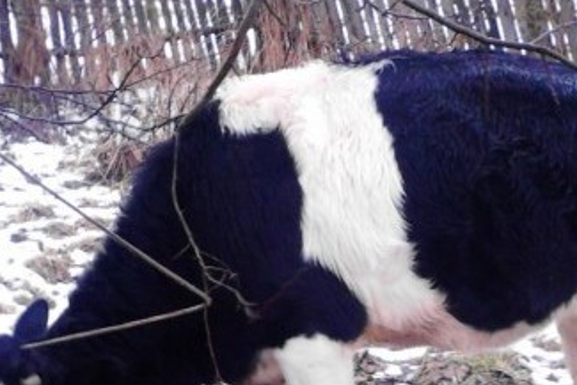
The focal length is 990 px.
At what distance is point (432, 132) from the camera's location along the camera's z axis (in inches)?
134

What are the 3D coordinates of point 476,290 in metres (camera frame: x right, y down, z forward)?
(0.66, 0.34, 3.40)

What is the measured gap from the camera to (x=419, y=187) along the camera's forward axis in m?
3.36

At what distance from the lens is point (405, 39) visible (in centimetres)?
806

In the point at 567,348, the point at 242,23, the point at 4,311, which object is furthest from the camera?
the point at 4,311

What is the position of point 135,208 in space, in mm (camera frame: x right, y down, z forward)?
(-532, 58, 3489)

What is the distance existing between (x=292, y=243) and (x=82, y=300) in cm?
76

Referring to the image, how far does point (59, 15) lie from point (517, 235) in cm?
679

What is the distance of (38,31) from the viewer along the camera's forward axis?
863 centimetres

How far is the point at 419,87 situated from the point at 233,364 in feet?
3.84

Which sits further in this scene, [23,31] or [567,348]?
[23,31]

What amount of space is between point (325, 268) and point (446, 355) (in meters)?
2.12

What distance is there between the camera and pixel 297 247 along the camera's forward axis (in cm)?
329

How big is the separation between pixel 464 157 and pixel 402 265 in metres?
0.43

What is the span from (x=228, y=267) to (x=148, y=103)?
4098mm

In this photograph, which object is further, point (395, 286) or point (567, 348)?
point (567, 348)

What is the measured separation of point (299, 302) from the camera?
10.7 ft

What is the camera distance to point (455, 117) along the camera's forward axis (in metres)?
3.43

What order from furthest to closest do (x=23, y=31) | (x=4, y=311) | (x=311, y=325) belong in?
(x=23, y=31) → (x=4, y=311) → (x=311, y=325)

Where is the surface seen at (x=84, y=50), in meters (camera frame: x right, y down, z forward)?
(-1.70, -1.18, 8.48)

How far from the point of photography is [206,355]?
3453 mm

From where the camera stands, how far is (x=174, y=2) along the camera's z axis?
32.5 ft

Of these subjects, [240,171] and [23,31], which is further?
[23,31]
